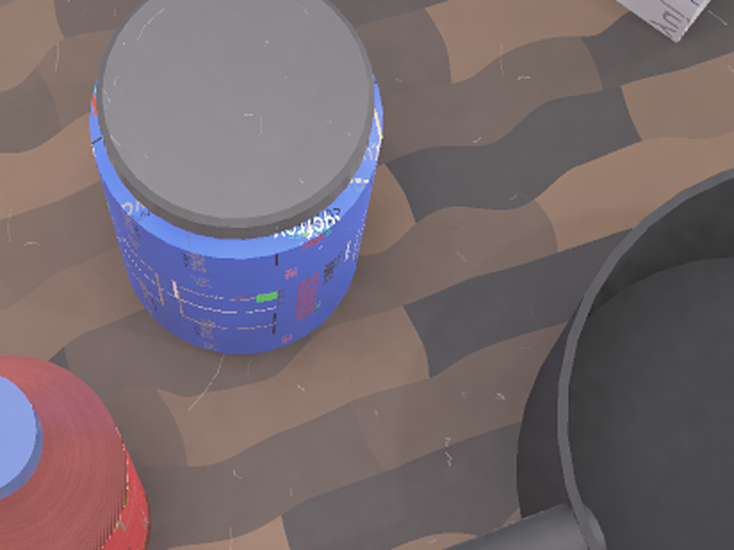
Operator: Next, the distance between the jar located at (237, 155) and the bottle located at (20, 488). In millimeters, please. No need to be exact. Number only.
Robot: 108
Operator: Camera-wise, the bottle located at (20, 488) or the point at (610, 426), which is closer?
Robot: bottle located at (20, 488)
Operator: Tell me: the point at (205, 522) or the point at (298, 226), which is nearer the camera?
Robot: point at (298, 226)
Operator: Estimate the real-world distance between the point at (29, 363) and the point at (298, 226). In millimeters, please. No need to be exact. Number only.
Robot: 83
